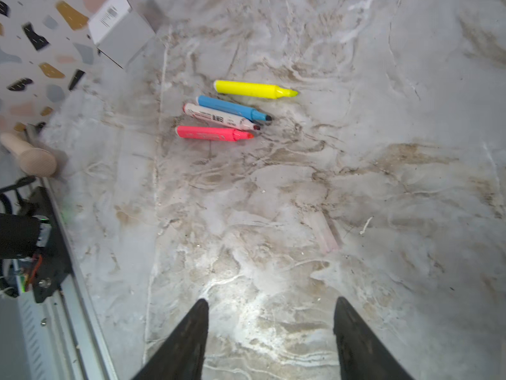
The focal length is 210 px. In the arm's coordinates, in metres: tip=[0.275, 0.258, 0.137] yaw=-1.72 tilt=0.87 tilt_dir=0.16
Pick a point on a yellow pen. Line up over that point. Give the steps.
Yellow pen: at (251, 89)
Spot straight below the gripper: (316, 290)
Error right in the image ≈ -0.064 m
Error up in the image ≈ 0.219 m
Image right, in the arm's axes = (cos(yaw), sin(yaw)) = (cos(-1.72), sin(-1.72)) = (-0.149, -0.989)
Image up, in the arm's axes = (-sin(yaw), cos(yaw)) = (0.989, -0.149)
Move = error right * image right + error up * image up = -0.064 * (-0.149, -0.989) + 0.219 * (0.989, -0.149) = (0.226, 0.031) m
Goal = tip + move = (0.275, 0.258) + (0.226, 0.031) = (0.501, 0.289) m
Distance to move = sqrt(0.226^2 + 0.031^2) = 0.228 m
Lined up to begin with (within 0.02 m)? 0.228 >= 0.02, so no
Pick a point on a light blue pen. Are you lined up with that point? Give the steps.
Light blue pen: at (228, 108)
Spot straight below the gripper: (316, 290)
Error right in the image ≈ -0.096 m
Error up in the image ≈ 0.200 m
Image right, in the arm's axes = (cos(yaw), sin(yaw)) = (cos(-1.72), sin(-1.72)) = (-0.149, -0.989)
Image up, in the arm's axes = (-sin(yaw), cos(yaw)) = (0.989, -0.149)
Move = error right * image right + error up * image up = -0.096 * (-0.149, -0.989) + 0.200 * (0.989, -0.149) = (0.212, 0.065) m
Goal = tip + move = (0.275, 0.258) + (0.212, 0.065) = (0.487, 0.323) m
Distance to move = sqrt(0.212^2 + 0.065^2) = 0.222 m
Lined up (within 0.02 m)? 0.222 >= 0.02, so no
